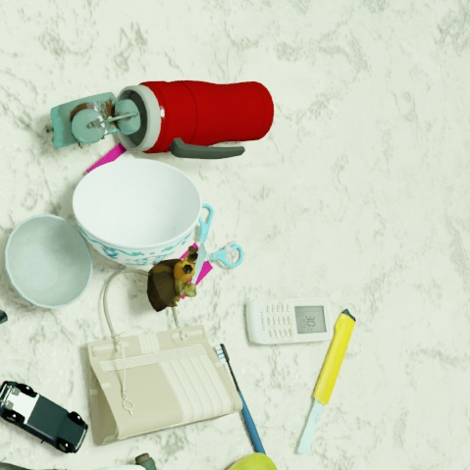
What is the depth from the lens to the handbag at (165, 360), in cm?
107.0
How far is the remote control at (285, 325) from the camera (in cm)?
119.6
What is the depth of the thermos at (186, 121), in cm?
111.2
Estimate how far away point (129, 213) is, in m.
0.993
